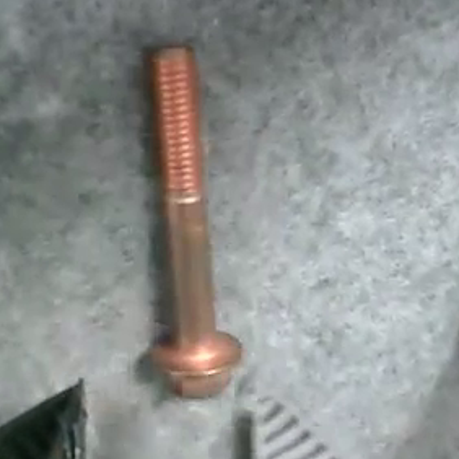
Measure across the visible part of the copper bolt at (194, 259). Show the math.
Physical span ≈ 7.4 cm
Edges: (192, 51), (196, 396)
Apparent span = √((196 - 192)² + (396 - 51)²) = 345 px
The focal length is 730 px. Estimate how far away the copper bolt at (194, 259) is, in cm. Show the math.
Distance = focal length · physical span / apparent span = 730 · 7.4 / 345 = 15.7 cm
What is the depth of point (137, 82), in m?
0.141
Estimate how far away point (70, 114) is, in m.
0.141
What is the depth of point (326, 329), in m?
0.180
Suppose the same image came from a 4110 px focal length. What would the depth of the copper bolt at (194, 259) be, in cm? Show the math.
Distance = focal length · physical span / apparent span = 4110 · 7.4 / 345 = 88.2 cm
